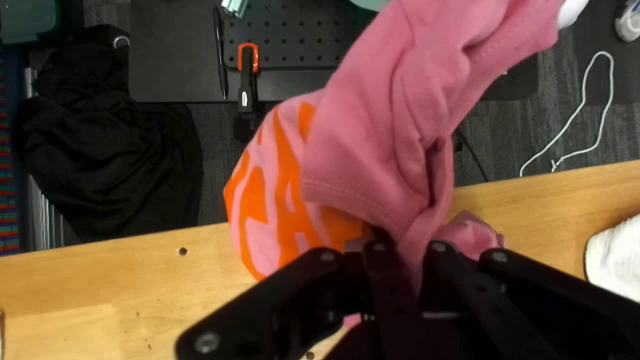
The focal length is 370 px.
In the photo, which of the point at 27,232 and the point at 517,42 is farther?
the point at 27,232

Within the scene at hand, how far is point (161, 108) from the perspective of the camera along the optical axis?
1.220 m

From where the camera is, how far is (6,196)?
1100 mm

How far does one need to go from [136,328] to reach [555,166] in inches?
54.77

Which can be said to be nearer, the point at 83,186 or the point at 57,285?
the point at 57,285

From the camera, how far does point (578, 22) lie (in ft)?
4.313

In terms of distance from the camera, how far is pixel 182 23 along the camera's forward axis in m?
0.543

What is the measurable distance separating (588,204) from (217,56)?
0.505 m

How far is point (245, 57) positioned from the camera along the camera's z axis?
0.522 meters

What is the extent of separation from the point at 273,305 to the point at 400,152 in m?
0.068

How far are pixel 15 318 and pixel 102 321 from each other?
96 millimetres

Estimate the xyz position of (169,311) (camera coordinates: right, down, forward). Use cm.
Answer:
(-16.3, 13.9, 39.3)

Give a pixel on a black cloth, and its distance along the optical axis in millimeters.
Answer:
[110, 144], 1202 millimeters

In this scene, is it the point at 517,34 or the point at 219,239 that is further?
the point at 219,239

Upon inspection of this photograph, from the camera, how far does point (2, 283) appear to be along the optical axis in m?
0.400

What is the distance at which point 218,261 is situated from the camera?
1.293 ft

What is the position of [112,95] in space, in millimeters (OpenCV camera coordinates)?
(-694, -289, 1220)

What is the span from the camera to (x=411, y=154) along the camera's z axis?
5.07 inches
